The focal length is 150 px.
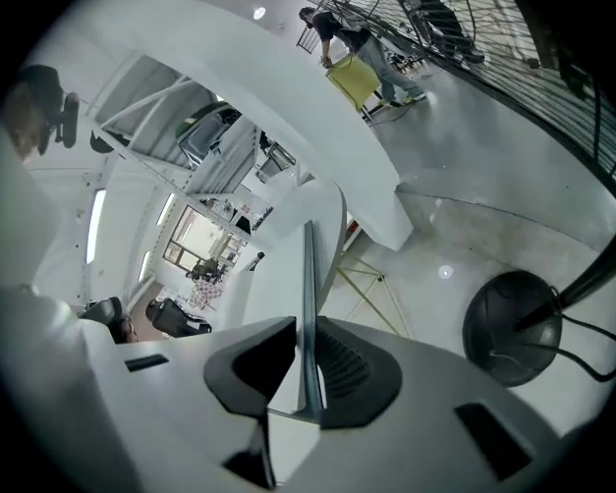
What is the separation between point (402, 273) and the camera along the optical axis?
0.665m

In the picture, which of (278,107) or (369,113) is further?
(369,113)

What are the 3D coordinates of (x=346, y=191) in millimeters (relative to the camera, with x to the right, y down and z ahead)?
(147, -213, 538)

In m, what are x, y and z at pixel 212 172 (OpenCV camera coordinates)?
(-0.555, -0.428, 0.722)

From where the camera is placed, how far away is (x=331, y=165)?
0.477 metres

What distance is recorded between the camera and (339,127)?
1.385ft

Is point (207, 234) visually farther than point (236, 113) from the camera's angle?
Yes

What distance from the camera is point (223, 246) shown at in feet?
5.826

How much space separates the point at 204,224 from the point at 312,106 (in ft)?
17.396

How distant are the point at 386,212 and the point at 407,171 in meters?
0.280

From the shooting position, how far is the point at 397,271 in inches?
27.20

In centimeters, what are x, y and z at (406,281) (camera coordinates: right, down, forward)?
(47.3, 17.1, 63.0)

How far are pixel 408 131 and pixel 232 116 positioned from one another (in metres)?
1.146

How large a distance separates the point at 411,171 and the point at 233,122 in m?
0.880

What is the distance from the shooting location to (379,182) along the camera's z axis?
55.8 cm

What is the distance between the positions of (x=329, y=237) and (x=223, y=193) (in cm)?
159.2

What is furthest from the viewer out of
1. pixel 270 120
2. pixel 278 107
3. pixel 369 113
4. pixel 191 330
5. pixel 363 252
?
pixel 369 113

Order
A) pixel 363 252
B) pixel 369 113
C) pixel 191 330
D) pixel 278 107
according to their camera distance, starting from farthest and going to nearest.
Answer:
1. pixel 369 113
2. pixel 191 330
3. pixel 363 252
4. pixel 278 107

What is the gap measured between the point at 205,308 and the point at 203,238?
8.508 feet

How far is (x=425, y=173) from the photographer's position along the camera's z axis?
50.3 cm

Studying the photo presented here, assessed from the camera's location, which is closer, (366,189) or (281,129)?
(281,129)

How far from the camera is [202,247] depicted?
4522 millimetres

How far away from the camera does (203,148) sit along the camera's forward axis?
0.515 metres
